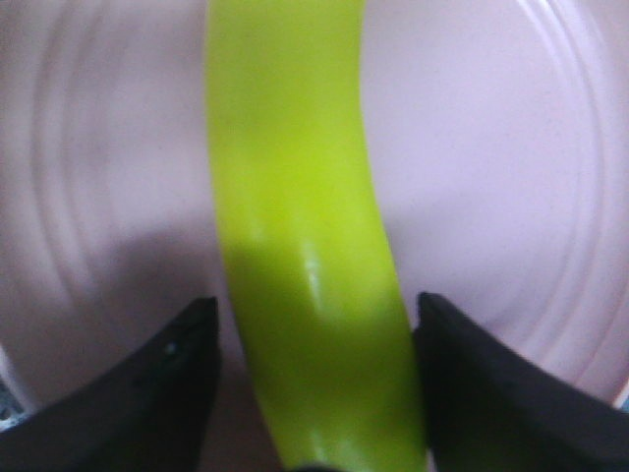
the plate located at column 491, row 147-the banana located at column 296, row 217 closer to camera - The banana.
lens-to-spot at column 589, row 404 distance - 6.9 cm.
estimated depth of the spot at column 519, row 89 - 15.5 cm.
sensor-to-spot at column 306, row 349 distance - 9.3 cm.
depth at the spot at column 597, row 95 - 15.8 cm.
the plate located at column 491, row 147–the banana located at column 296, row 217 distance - 8.6 cm.
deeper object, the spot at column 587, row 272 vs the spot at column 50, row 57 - The spot at column 587, row 272.
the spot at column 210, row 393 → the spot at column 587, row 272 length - 12.2 cm.
